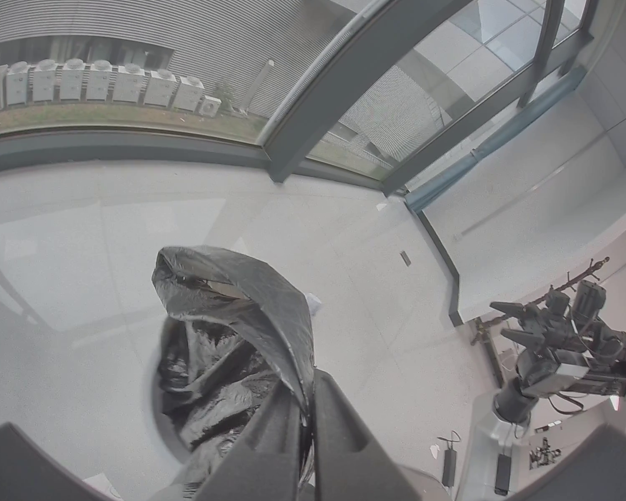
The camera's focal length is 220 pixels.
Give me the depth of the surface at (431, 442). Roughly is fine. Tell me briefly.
Looks like 73 cm.
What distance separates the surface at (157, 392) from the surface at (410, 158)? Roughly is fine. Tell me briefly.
Close to 222 cm.
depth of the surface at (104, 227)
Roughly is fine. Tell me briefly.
The depth is 36 cm.
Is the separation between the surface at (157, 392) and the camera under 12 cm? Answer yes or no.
No.
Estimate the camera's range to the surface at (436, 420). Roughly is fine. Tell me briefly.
It's 85 cm away.
